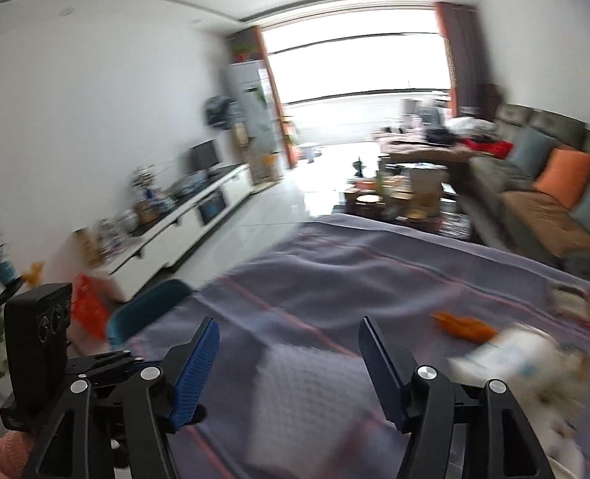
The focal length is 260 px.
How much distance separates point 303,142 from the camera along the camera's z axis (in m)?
4.400

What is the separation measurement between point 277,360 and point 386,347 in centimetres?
16.9

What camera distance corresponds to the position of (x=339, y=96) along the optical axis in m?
3.822

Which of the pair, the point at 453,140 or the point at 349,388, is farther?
the point at 453,140

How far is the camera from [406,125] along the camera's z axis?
3.201m

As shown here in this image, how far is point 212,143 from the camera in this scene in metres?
2.687

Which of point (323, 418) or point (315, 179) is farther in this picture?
point (315, 179)

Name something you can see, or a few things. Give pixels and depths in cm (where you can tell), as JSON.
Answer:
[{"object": "white TV cabinet", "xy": [189, 223], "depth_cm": 200.0}, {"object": "orange bag", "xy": [88, 310], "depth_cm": 118.0}, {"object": "cup", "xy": [510, 357]}, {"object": "white sheet", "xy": [304, 408], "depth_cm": 18.6}, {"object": "bin", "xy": [146, 314], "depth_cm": 47.6}, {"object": "cluttered coffee table", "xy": [394, 197], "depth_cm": 96.6}]

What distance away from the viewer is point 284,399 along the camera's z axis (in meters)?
0.196

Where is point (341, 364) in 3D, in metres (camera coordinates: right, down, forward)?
(0.044, 0.114, 0.220)

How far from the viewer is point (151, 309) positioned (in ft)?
1.585

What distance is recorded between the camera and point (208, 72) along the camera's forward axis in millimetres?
2651

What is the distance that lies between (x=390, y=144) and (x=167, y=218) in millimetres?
2098

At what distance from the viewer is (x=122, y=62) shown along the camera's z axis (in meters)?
1.523

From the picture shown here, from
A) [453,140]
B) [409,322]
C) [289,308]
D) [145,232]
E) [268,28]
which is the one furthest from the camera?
[268,28]

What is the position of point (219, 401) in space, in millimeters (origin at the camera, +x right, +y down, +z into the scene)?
(-69, 150, 203)

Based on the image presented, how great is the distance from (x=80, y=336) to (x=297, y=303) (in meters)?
1.744

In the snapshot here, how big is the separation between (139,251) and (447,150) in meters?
2.508
